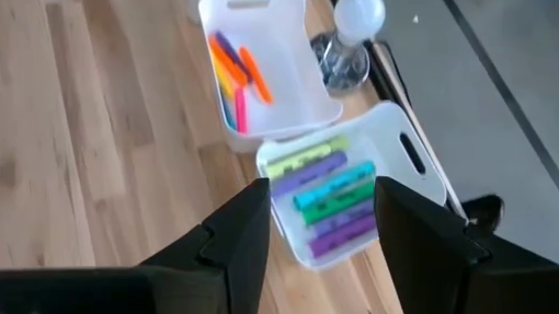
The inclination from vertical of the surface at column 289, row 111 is 88 deg.
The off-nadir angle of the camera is 22 deg.
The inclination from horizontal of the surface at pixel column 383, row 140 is 68 deg.
